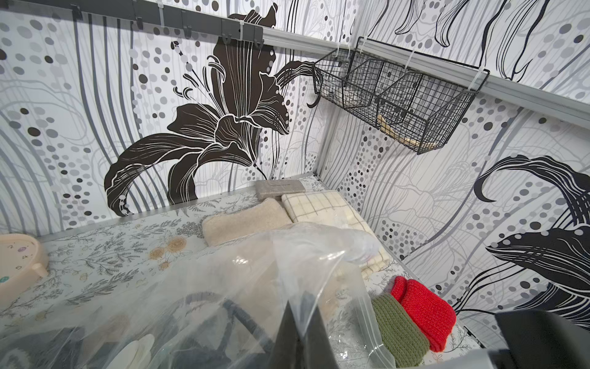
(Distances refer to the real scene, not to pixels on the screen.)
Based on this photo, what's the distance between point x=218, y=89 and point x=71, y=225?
0.452 m
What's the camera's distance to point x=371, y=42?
0.577 m
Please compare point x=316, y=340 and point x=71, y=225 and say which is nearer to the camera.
point x=316, y=340
